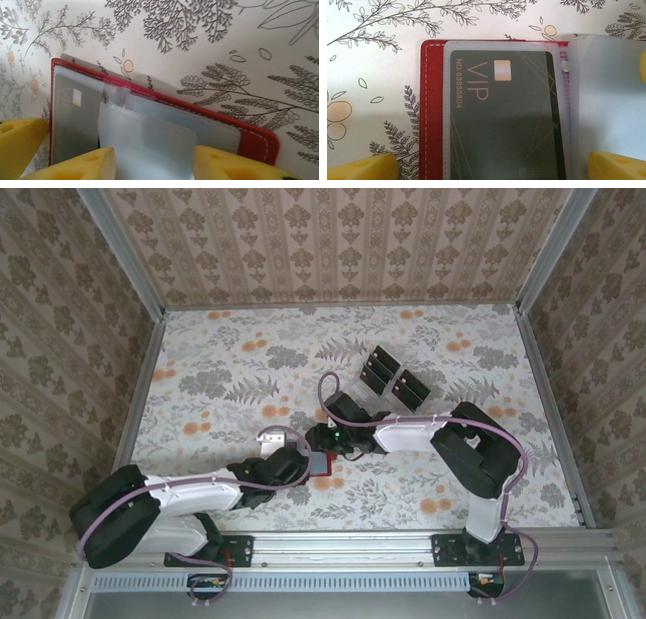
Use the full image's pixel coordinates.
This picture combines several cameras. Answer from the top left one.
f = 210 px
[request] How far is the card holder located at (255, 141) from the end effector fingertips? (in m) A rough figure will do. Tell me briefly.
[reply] The card holder located at (255, 141) is located 0.04 m from the end effector's fingertips.
